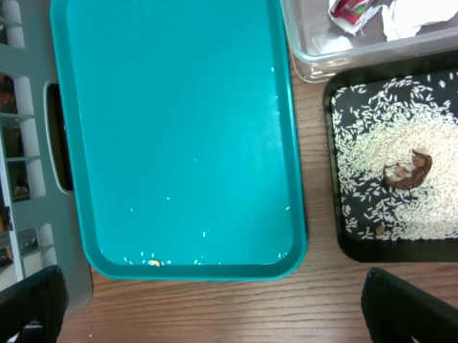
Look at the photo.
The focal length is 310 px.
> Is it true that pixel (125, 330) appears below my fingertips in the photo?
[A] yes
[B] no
A
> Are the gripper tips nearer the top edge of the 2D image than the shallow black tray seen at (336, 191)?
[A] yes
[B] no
B
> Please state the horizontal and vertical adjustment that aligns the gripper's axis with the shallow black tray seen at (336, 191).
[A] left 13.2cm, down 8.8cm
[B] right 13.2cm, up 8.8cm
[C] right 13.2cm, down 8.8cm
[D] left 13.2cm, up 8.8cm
C
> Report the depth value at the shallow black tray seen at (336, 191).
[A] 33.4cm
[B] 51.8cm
A
